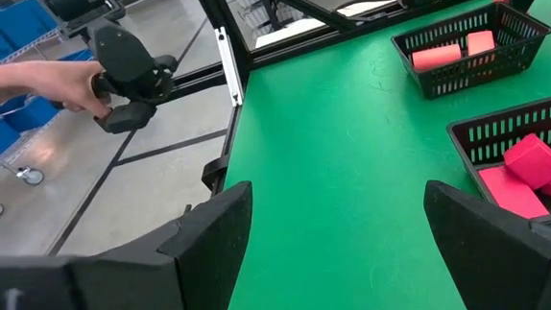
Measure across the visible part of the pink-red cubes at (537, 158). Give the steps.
Actual span ≈ 3.3 cm
Endpoints: (518, 178), (549, 147)
Span in pixels = √((549 − 518)² + (178 − 147)²) = 44 px
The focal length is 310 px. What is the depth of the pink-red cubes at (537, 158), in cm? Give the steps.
Depth = focal length × actual span / span in pixels = 310 × 3.3 / 44 = 23.2 cm
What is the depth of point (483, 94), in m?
0.364
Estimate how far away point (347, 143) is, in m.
0.380
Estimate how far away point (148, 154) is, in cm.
208.2
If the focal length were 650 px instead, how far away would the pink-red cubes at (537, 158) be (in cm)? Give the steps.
Depth = focal length × actual span / span in pixels = 650 × 3.3 / 44 = 48.8 cm
